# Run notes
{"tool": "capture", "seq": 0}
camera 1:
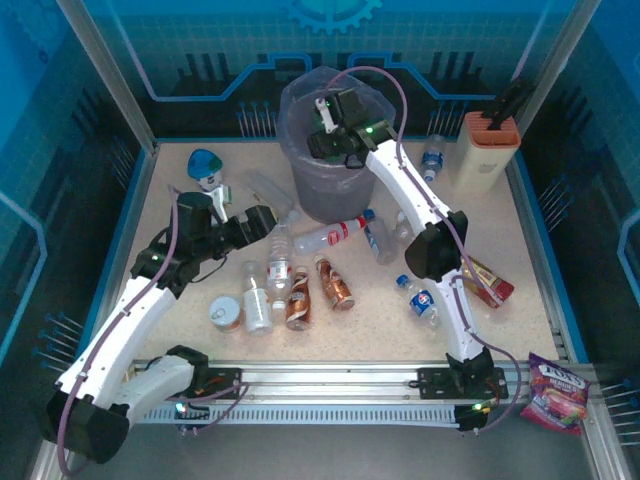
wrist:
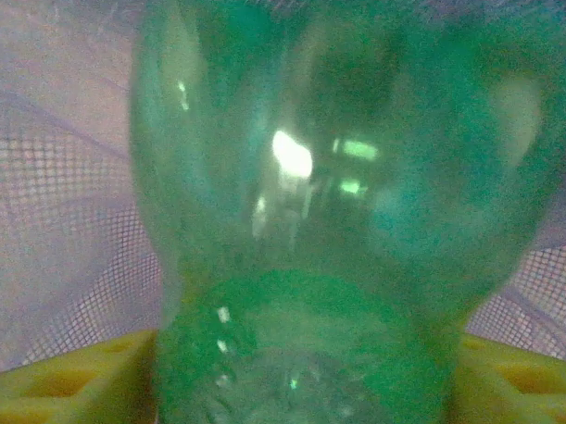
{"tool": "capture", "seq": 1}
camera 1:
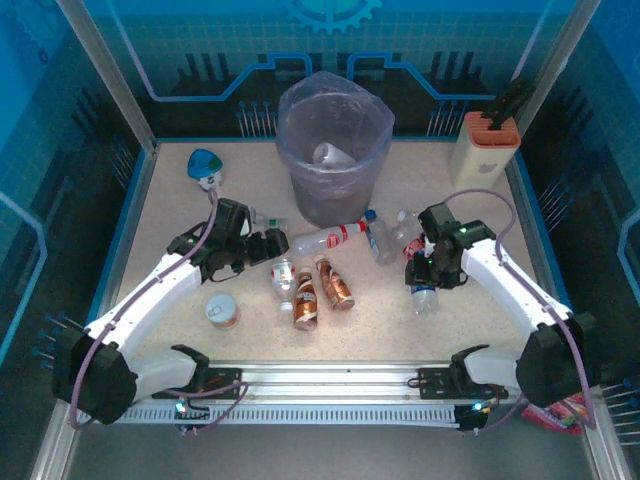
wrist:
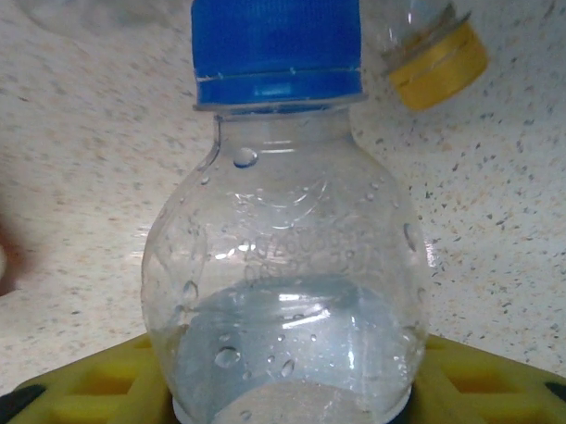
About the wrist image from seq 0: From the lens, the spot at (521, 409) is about 5.5 centimetres away.
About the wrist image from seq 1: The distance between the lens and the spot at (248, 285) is 6.3 centimetres.
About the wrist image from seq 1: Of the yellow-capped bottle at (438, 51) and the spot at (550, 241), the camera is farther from the spot at (550, 241).
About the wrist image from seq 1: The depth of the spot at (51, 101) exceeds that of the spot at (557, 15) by 4.0 centimetres.
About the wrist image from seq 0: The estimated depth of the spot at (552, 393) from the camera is 6.0 centimetres.
